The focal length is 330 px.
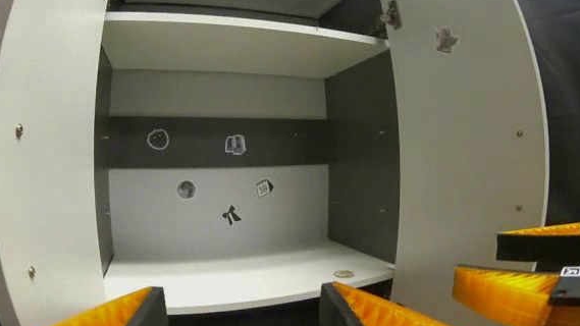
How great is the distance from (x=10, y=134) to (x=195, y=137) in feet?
1.674

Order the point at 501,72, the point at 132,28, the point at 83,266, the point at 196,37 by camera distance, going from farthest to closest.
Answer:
the point at 196,37 > the point at 132,28 > the point at 501,72 > the point at 83,266

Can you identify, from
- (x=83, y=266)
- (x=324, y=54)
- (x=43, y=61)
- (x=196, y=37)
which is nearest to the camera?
(x=43, y=61)

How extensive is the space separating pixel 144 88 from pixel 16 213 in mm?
524

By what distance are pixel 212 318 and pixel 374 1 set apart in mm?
823

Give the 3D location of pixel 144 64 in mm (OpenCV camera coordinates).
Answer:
(-285, -220, 569)

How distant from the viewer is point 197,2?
623 mm

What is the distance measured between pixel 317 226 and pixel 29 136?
65.7 cm

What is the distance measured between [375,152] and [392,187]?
8.7cm

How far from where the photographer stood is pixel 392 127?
55.0cm

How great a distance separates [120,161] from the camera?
1.922 feet

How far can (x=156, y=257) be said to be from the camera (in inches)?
23.25

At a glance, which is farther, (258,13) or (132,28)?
(258,13)

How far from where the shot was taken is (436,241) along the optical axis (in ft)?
1.466

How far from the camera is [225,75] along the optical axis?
66.2cm

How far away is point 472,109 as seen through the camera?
0.386 meters

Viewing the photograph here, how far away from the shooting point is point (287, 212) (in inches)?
28.26

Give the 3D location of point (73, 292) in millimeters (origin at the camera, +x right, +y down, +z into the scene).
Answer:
(-191, 143, 230)

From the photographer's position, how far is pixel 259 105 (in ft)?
2.263

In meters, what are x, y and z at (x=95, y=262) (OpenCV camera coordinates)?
(-0.232, 0.146, 0.332)

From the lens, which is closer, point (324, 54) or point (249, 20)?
point (249, 20)

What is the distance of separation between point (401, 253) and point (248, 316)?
1.264 ft

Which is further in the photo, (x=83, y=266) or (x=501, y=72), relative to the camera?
(x=501, y=72)
